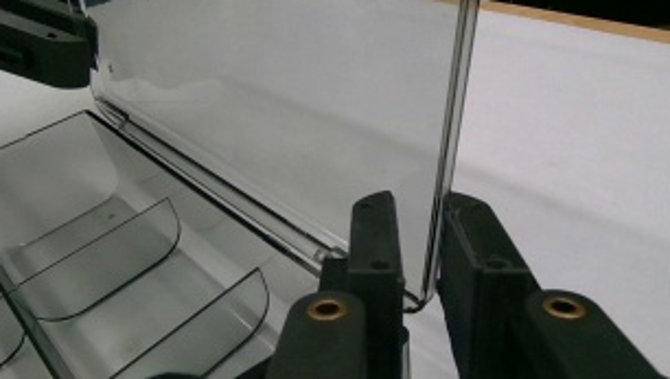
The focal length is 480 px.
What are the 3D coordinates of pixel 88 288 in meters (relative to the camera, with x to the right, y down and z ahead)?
(-0.089, 0.036, 0.179)

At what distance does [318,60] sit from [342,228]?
0.129 feet

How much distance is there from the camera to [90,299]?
0.182 metres

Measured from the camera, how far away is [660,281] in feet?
0.500

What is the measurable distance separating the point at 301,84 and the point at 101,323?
126 millimetres

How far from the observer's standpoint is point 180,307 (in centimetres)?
17.5

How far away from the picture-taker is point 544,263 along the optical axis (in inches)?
6.56

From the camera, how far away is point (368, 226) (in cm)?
8.5

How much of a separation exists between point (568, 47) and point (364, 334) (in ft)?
0.981

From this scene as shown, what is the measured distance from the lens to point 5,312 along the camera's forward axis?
0.163 metres

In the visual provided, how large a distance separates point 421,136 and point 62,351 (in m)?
0.150

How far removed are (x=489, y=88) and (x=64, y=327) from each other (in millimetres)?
235

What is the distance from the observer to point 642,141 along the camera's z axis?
21.2cm

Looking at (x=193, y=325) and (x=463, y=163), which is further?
(x=463, y=163)

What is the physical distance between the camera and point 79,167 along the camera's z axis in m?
0.220

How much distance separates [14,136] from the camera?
11.97 inches

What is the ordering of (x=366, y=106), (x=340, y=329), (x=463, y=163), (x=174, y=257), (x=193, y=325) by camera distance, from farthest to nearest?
(x=463, y=163) > (x=174, y=257) > (x=193, y=325) > (x=366, y=106) > (x=340, y=329)

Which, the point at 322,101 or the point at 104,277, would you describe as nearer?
the point at 322,101

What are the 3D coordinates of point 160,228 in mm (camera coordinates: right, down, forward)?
(-67, 15, 190)

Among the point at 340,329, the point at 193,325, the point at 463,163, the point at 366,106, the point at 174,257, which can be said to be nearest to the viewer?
the point at 340,329

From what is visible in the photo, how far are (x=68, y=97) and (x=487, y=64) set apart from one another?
280 mm

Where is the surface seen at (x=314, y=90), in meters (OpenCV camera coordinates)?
(-0.004, -0.021, 0.101)

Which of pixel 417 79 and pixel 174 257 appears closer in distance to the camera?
pixel 417 79
